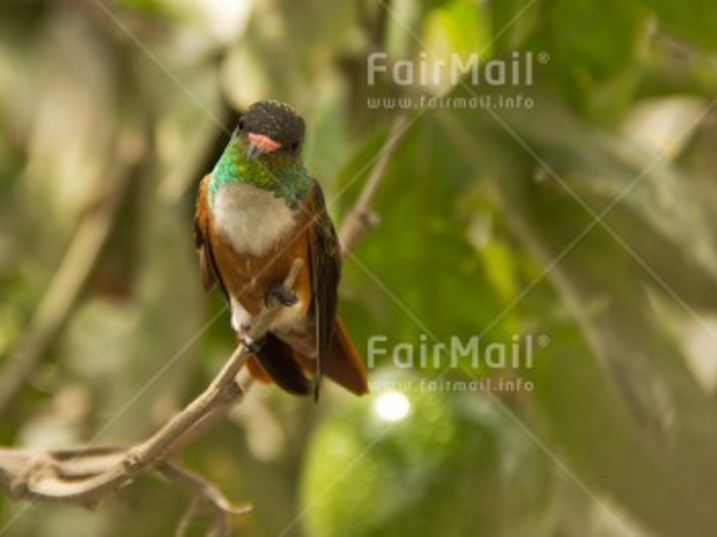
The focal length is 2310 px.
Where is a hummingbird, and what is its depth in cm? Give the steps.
Position in the image: (276, 256)
Opposite edges: (242, 115), (315, 399)
Apparent size = sqrt((315 - 242)**2 + (399 - 115)**2) = 293 px
Actual size ~ 8.0 cm
Distance from the camera = focal length * actual size / apparent size = 2310 * 8.0 / 293 = 63.1 cm
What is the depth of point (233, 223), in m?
0.62
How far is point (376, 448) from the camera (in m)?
0.88
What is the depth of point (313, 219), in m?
0.62
